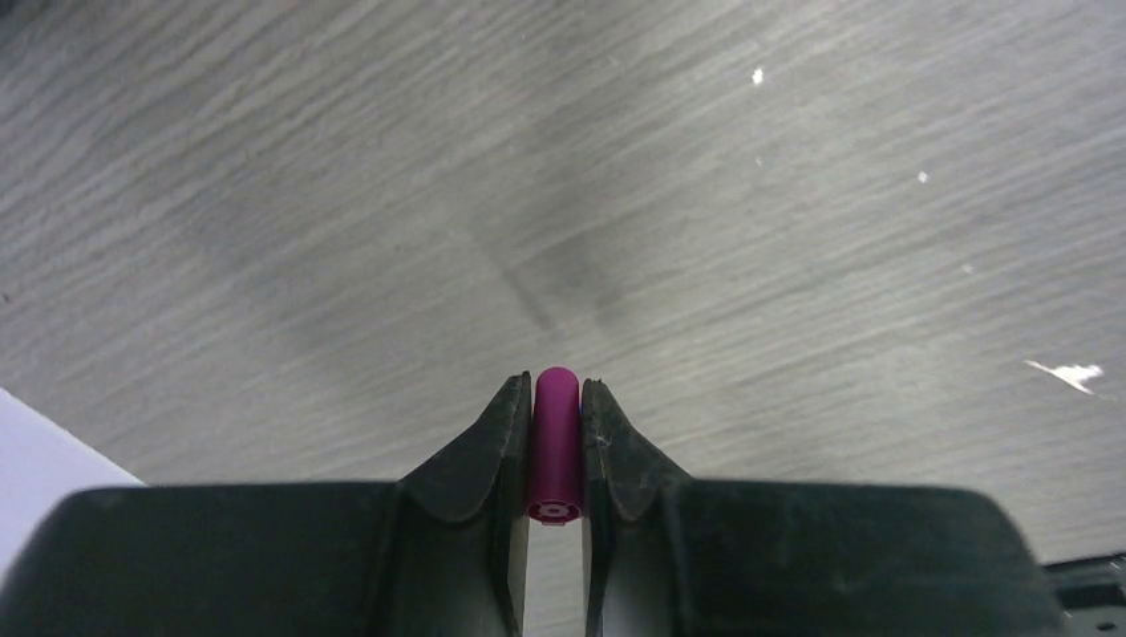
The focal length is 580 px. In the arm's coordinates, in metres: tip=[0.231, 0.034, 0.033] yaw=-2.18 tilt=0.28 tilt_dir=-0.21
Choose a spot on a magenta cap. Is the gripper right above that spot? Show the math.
Magenta cap: at (557, 425)
Spot straight below the gripper: (562, 339)
Error right in the image ~ 0.003 m
Error up in the image ~ 0.013 m (as if seen from straight overhead; perspective puts the point's pixel below the landing spot)
Image right, in the arm's axes = (cos(yaw), sin(yaw)) = (cos(-2.18), sin(-2.18)) = (-0.572, -0.820)
Image up, in the arm's axes = (-sin(yaw), cos(yaw)) = (0.820, -0.572)
Move = error right * image right + error up * image up = 0.003 * (-0.572, -0.820) + 0.013 * (0.820, -0.572) = (0.009, -0.010) m
New position = tip + move = (0.231, 0.034) + (0.009, -0.010) = (0.240, 0.024) m
Length of the move = sqrt(0.009**2 + (-0.010)**2) = 0.013 m
Lined up (within 0.02 m)? 0.013 < 0.02, so yes
